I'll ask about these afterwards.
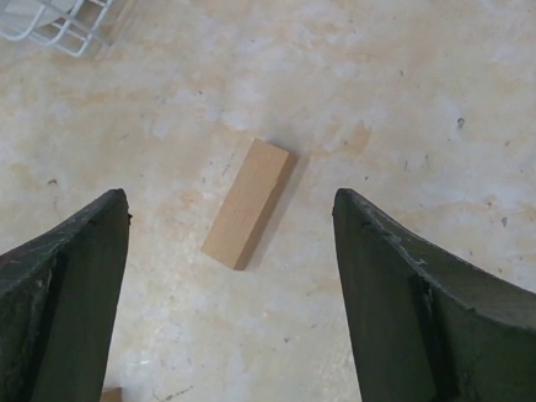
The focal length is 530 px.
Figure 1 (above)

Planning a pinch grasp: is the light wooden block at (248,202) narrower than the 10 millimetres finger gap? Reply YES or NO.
NO

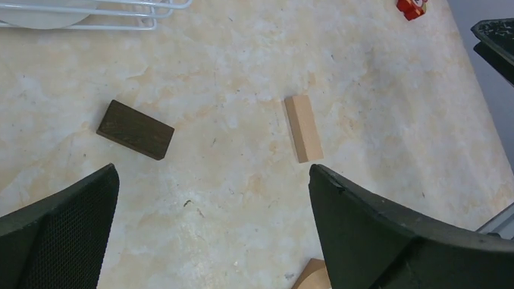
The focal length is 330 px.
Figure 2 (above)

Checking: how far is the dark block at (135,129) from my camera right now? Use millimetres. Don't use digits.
two hundred seventy-nine millimetres

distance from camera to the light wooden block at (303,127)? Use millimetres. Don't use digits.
three hundred sixty-five millimetres

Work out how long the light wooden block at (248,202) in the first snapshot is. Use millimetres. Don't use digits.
seventy-five millimetres

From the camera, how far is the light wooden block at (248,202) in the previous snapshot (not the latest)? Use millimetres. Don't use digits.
three hundred ten millimetres

